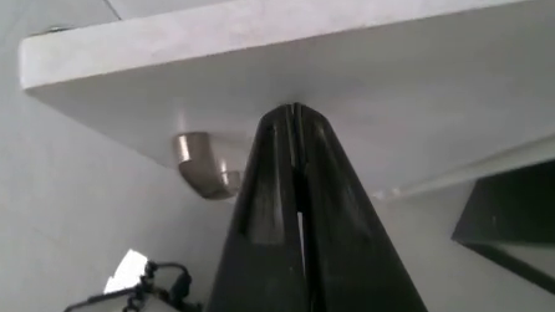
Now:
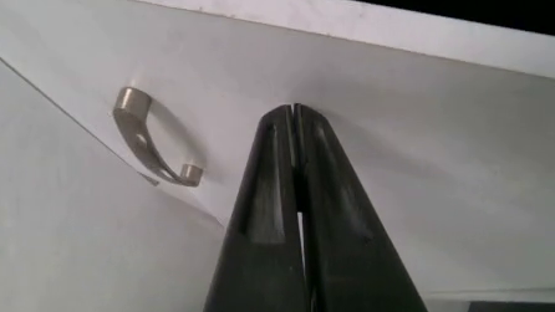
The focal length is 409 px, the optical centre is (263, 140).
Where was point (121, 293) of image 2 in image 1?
[133, 181]
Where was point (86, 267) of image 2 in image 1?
[101, 156]
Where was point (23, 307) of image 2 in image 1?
[40, 188]
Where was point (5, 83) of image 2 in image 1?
out of view
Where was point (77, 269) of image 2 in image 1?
[92, 156]
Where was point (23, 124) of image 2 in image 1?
[37, 15]
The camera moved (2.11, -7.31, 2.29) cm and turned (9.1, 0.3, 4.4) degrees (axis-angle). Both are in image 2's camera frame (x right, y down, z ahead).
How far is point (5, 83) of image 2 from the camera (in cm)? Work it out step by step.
Match in image 1: out of view, so can't triangulate
Depth ≈ 119.7 cm
